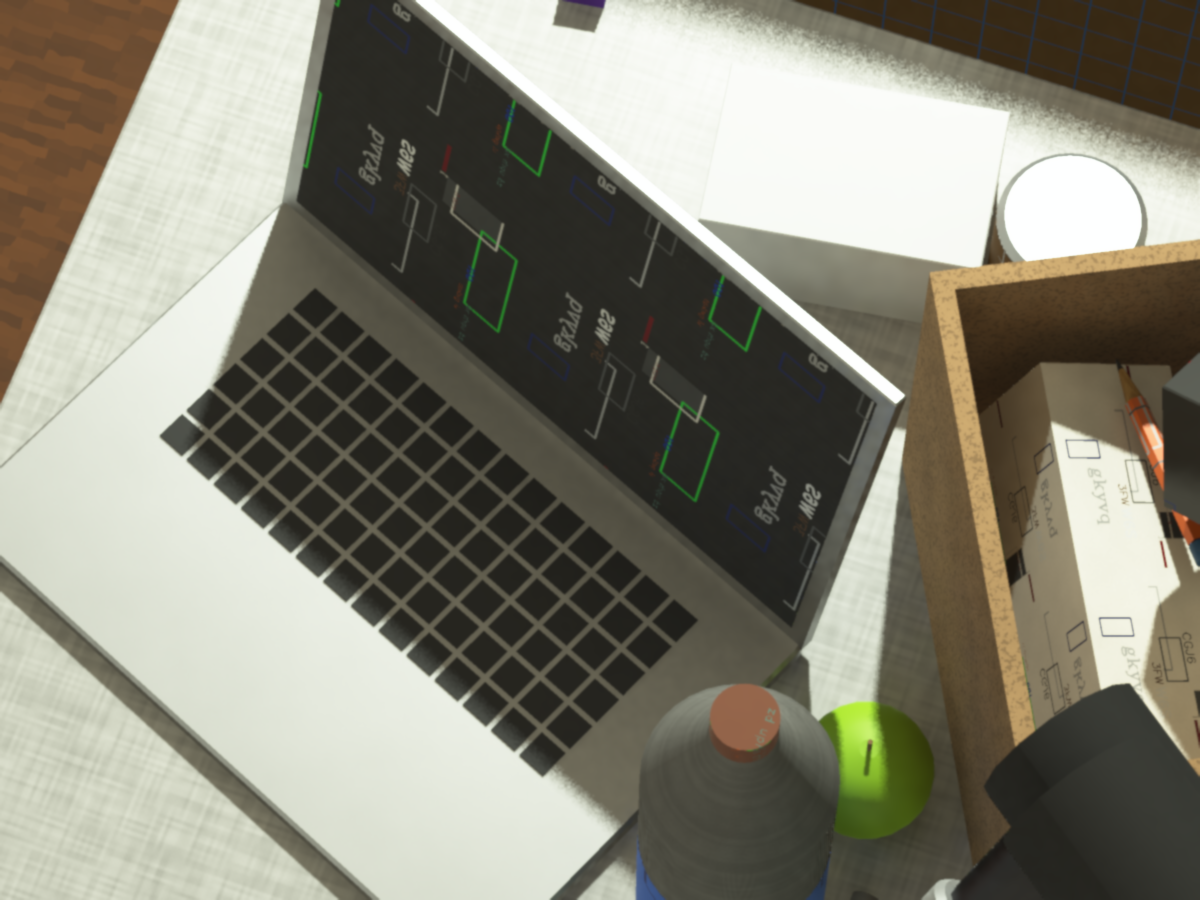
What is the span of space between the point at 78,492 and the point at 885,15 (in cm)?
99.3

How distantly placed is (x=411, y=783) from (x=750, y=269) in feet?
1.043

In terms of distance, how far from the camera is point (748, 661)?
244.3cm

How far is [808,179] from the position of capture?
2477 mm

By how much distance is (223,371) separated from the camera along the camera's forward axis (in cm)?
250.3

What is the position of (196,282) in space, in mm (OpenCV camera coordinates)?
(-204, -85, 2525)

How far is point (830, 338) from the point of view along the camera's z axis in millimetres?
2280

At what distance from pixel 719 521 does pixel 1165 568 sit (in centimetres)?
23.4

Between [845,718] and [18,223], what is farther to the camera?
[18,223]

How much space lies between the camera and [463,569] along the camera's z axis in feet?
8.074

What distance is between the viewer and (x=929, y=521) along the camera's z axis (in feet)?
7.926

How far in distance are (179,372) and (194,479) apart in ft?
0.193

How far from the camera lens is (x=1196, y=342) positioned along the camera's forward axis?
7.838 feet

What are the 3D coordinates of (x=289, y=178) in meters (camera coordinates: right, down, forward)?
(-0.157, -0.137, 2.523)

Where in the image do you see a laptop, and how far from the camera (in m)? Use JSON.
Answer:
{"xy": [451, 477], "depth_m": 2.480}

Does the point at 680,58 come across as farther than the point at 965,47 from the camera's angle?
No

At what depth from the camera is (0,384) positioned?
3.477 metres
